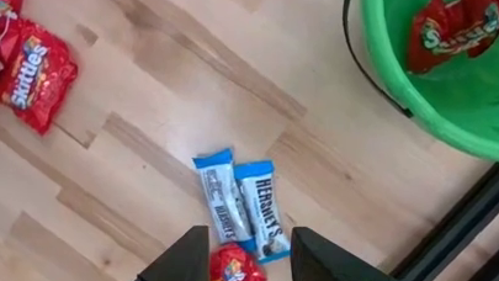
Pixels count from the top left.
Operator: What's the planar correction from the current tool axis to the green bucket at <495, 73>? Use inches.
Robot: The gripper should go 7.6 inches right and 1.1 inches up.
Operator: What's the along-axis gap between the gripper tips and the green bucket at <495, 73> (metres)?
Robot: Close to 0.211 metres.
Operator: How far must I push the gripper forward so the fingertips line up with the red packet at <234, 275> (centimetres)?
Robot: 19.6 centimetres forward.
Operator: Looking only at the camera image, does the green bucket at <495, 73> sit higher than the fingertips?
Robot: Yes.
